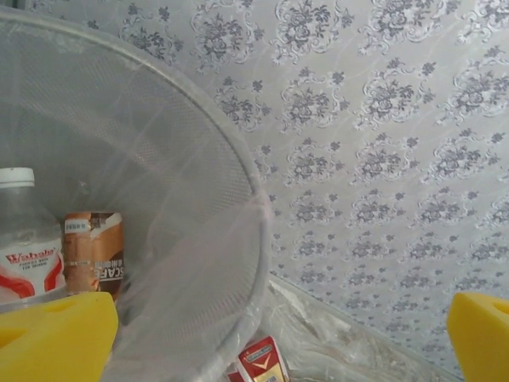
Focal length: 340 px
Should a rope on the bottle near <31, 232> be pulled rightwards to centre it in the frame?
1) yes
2) no
-> 1) yes
Which way should the wrist camera pan, right or left, to push the round translucent whitish bin near <116, 133> out of the image soonest?
1) right
2) left
-> 1) right
